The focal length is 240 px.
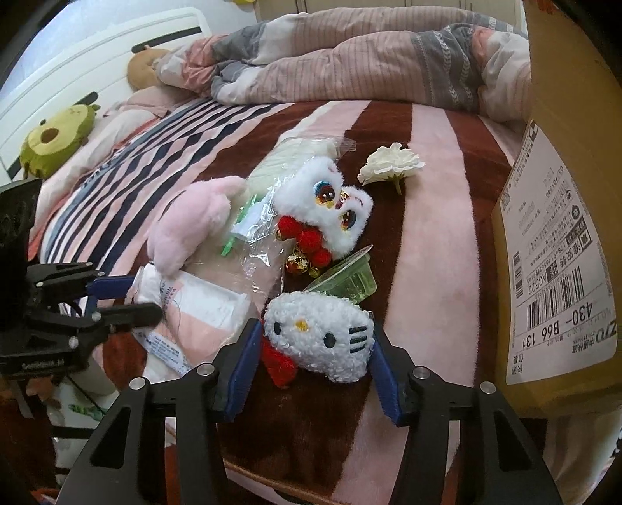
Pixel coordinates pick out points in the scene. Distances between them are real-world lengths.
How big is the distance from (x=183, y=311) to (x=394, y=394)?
0.398 ft

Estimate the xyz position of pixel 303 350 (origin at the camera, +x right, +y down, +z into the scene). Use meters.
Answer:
(-0.003, 0.038, 0.102)

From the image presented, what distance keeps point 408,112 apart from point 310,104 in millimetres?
181

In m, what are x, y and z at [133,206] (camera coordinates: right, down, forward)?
(-0.240, -0.080, 0.253)

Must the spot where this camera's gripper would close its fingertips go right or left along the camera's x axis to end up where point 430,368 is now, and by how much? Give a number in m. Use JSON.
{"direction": "right", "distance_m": 0.063}

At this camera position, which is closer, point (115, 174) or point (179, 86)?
point (115, 174)

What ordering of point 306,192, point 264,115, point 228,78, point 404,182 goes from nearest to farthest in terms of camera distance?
point 306,192
point 404,182
point 264,115
point 228,78

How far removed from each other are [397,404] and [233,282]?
12.6 centimetres

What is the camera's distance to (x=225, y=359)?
0.09 m

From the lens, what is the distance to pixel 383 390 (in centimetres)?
7.8

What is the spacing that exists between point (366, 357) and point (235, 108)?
57.8 cm

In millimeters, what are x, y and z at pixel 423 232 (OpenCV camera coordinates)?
(80, -23, 154)

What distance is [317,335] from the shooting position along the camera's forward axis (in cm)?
10.1

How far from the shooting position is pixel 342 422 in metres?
0.10

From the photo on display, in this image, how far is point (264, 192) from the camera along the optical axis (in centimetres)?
17.0

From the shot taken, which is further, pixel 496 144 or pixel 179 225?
pixel 496 144

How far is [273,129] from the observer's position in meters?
0.30

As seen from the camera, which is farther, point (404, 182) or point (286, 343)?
point (404, 182)

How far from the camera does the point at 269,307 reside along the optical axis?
4.64 inches

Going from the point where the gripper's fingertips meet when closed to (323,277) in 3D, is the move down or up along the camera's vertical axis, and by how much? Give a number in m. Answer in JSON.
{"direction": "up", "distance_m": 0.029}

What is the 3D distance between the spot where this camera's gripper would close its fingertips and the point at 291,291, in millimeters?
30

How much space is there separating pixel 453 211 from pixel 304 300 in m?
0.14

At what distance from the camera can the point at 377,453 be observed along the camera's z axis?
0.09 meters

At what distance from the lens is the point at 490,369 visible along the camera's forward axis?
0.10 meters

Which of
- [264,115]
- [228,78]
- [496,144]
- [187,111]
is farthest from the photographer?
[187,111]

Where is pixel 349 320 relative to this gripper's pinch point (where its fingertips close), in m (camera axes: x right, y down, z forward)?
(0.016, -0.013, -0.029)

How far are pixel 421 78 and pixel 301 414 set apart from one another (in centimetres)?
47.5
